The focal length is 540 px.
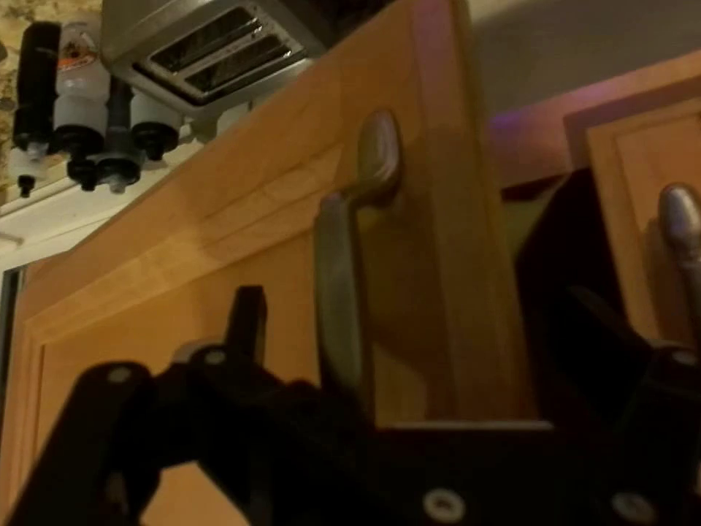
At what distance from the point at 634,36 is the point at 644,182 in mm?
425

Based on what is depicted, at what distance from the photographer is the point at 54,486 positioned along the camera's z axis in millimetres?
77

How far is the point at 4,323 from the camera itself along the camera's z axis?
116.1cm

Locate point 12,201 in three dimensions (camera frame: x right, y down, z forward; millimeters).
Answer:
(-712, -128, 1079)

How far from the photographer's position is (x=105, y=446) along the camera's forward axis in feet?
0.280

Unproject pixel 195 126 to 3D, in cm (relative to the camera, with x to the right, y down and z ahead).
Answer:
(-23.8, -20.8, 80.4)

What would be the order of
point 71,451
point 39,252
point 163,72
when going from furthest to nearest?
point 39,252 > point 163,72 > point 71,451

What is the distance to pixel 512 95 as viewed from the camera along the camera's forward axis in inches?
24.02

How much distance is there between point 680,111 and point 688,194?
1.44 inches

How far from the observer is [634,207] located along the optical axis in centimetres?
22.4

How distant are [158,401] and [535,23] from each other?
639 mm

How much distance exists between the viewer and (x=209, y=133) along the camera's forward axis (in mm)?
825

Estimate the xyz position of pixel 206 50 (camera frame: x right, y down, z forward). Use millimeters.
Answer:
(-175, -258, 638)

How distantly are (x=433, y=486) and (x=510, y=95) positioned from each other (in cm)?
60.4

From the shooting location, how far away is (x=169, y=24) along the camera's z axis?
575 mm

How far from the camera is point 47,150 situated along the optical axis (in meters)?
0.782

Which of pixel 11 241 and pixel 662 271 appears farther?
pixel 11 241

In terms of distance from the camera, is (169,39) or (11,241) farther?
(11,241)

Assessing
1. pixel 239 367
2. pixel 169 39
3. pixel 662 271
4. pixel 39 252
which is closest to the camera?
pixel 239 367

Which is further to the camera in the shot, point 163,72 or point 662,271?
point 163,72

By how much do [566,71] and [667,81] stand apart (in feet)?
1.232

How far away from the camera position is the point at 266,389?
98 mm

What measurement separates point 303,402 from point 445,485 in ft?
0.095
